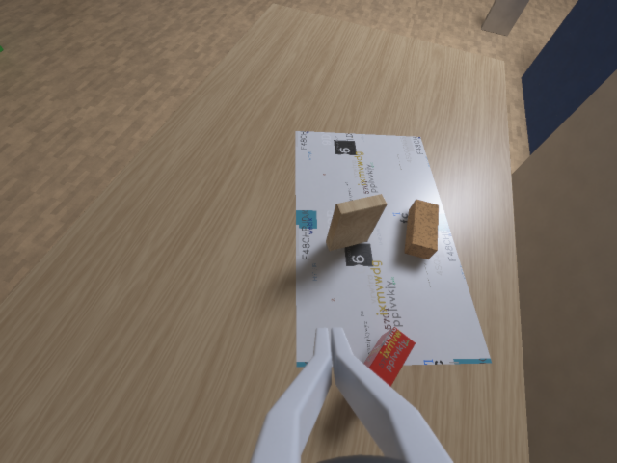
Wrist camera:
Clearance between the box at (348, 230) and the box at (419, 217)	0.057 m
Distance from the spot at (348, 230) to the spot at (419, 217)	0.126 m
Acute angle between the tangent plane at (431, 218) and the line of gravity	90°
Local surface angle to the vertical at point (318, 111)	90°
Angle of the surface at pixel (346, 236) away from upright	0°
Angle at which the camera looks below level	59°
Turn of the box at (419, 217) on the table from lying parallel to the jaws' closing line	74°
